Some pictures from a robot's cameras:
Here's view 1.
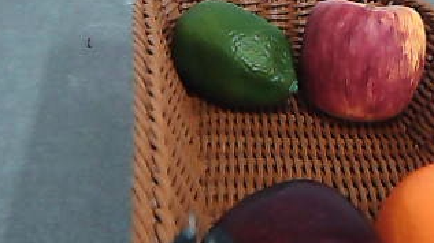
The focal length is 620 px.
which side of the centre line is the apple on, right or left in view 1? right
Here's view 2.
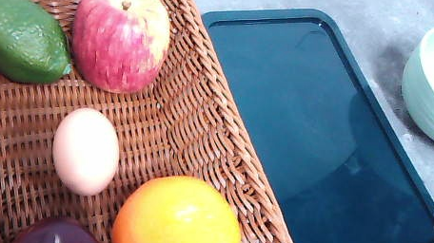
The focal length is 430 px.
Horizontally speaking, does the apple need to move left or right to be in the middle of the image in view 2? right
